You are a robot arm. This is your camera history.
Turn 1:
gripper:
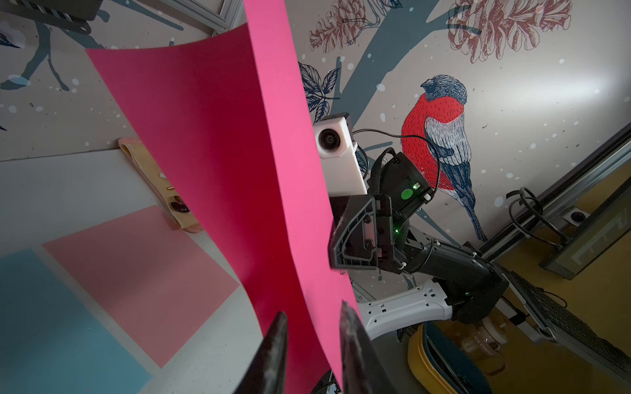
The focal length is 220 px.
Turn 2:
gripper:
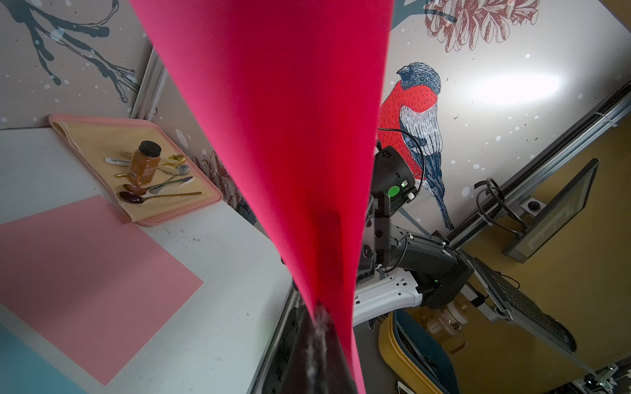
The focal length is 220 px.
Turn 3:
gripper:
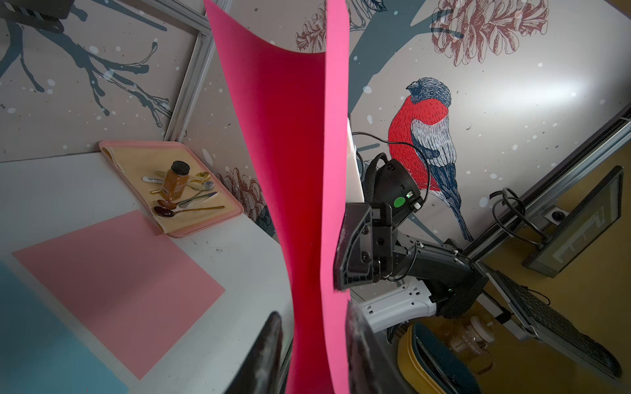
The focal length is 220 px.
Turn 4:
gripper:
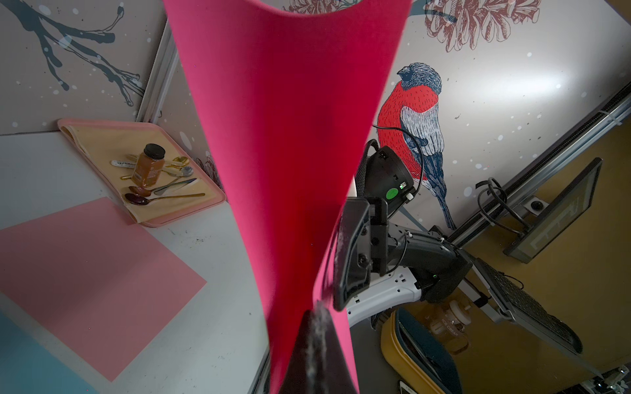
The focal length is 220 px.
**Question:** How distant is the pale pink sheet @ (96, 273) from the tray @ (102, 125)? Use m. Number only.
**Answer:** 0.439

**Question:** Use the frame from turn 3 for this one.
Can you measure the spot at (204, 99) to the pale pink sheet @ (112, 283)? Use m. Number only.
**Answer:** 0.592

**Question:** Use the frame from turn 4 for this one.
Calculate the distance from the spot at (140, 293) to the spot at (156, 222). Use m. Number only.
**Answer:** 0.168

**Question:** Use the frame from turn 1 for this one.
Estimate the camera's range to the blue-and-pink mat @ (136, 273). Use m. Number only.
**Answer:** 0.443

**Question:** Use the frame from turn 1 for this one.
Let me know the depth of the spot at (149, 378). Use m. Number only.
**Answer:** 0.349

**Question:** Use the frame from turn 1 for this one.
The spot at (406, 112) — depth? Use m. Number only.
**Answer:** 0.625

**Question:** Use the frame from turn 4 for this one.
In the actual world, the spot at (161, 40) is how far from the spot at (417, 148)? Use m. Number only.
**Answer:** 0.830

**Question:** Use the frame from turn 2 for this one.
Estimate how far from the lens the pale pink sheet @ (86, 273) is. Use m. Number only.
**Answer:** 0.385

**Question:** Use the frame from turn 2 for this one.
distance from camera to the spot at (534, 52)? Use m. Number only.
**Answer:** 0.510

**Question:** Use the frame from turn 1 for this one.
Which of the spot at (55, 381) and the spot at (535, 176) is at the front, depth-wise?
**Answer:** spot at (55, 381)

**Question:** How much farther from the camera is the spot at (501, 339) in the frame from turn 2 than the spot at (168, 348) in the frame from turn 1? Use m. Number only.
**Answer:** 0.357

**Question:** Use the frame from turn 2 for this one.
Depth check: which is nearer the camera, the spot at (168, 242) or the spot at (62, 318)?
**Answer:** spot at (62, 318)

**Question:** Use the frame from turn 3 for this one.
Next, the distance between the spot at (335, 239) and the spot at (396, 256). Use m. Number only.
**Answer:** 0.216

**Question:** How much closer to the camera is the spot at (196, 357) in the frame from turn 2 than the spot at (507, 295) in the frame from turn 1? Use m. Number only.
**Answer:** 0.229

